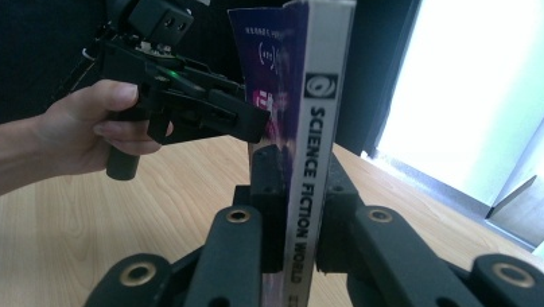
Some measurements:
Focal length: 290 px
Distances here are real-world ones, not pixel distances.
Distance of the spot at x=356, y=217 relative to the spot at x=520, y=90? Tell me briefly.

Around 175.1cm, point to point.

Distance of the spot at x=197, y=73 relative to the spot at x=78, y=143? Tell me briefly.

Around 10.5cm, point to point.

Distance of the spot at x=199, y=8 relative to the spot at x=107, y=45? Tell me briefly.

Around 108.2cm, point to point.

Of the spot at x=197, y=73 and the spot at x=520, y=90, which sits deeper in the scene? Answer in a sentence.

The farther one is the spot at x=520, y=90.

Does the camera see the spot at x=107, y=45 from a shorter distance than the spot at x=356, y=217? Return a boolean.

False

